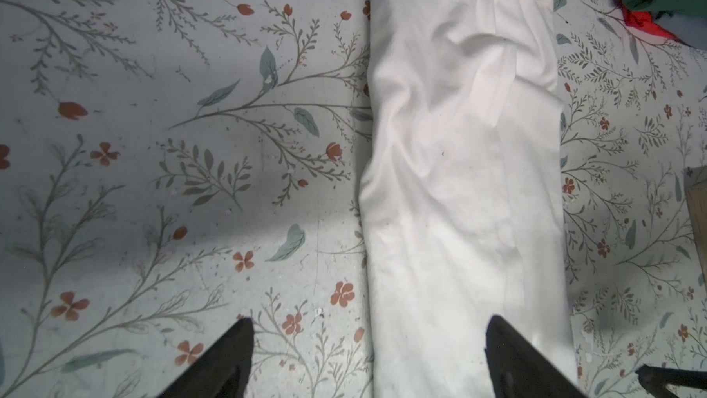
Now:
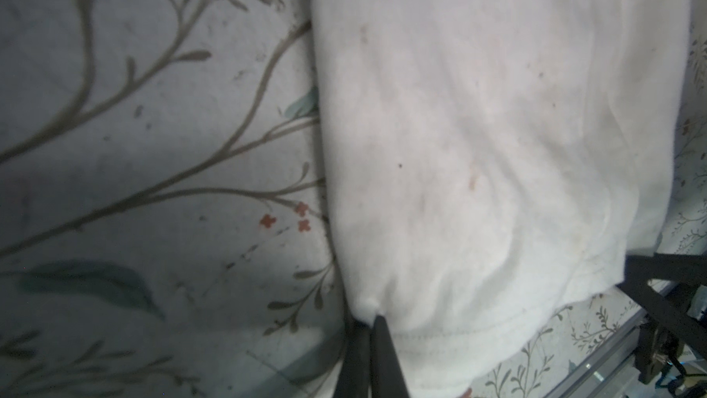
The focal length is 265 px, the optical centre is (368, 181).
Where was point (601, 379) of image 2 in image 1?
out of view
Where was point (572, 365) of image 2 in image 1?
out of view
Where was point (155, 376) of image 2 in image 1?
out of view
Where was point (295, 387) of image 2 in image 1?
out of view
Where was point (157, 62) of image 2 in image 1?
out of view
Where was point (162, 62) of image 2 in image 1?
out of view
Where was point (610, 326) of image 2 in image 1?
out of view
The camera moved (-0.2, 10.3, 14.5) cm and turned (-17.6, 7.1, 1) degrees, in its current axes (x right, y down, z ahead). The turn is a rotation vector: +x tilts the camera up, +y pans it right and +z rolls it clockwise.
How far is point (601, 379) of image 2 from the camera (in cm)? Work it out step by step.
Same point in image 1: out of view, so can't triangulate
Estimated depth ≈ 21.9 cm
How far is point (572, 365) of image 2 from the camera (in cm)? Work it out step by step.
Same point in image 1: out of view, so can't triangulate
Estimated depth ≈ 19.0 cm
